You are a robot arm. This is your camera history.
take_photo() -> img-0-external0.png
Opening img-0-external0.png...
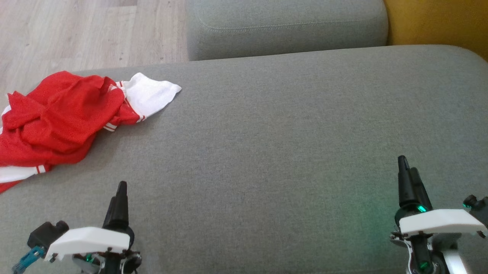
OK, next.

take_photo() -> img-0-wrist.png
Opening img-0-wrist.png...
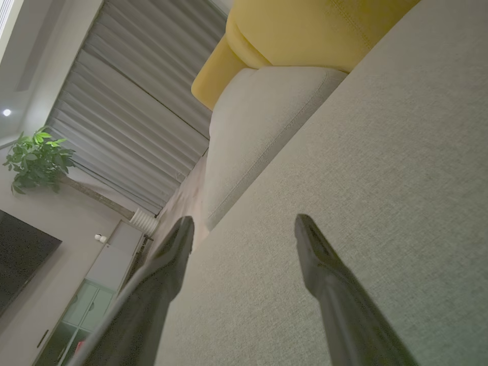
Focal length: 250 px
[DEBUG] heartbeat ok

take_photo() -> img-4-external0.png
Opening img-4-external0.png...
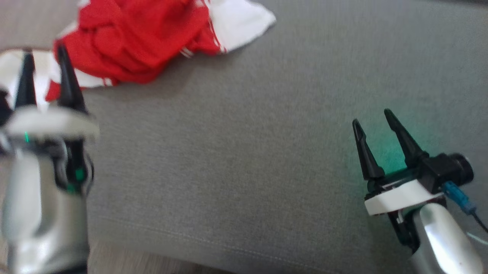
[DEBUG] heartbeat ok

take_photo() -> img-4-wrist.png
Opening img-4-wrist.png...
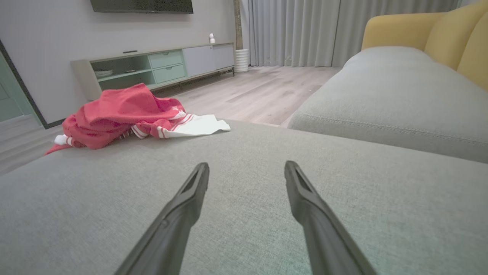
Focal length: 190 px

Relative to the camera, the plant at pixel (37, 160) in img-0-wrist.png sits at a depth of 2.95 metres.
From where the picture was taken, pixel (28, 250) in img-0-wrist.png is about 2.36 metres away.
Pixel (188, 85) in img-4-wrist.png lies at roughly 2.71 metres from the camera.
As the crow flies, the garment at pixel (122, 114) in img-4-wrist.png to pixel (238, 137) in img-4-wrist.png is 0.22 metres.
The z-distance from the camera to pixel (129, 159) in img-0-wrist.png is 3.95 metres.
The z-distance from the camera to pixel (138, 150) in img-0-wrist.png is 3.90 metres.
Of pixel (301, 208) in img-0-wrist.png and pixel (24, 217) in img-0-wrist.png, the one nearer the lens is pixel (301, 208) in img-0-wrist.png.
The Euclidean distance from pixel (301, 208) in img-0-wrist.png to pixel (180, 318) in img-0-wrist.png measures 0.25 metres.
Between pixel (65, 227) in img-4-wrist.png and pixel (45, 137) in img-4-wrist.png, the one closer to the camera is pixel (65, 227) in img-4-wrist.png.
